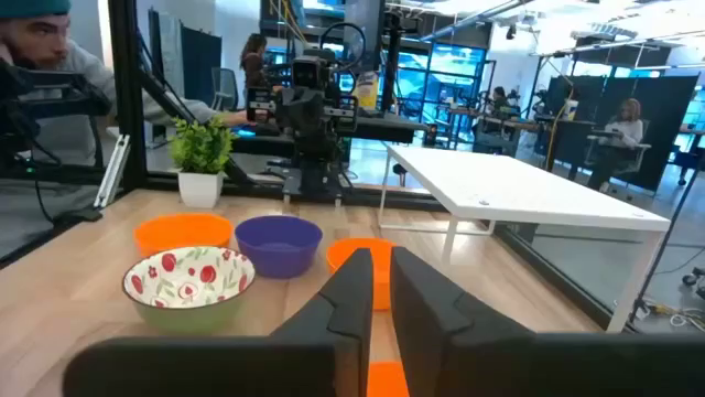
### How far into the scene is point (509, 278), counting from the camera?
532 mm

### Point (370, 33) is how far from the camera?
1161 mm

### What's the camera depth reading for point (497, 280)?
521 mm

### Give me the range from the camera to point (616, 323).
411 mm

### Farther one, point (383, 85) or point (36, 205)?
Point (383, 85)

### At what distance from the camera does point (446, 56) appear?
4347 mm

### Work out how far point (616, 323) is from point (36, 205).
868 mm

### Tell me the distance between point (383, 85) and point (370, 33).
302 mm

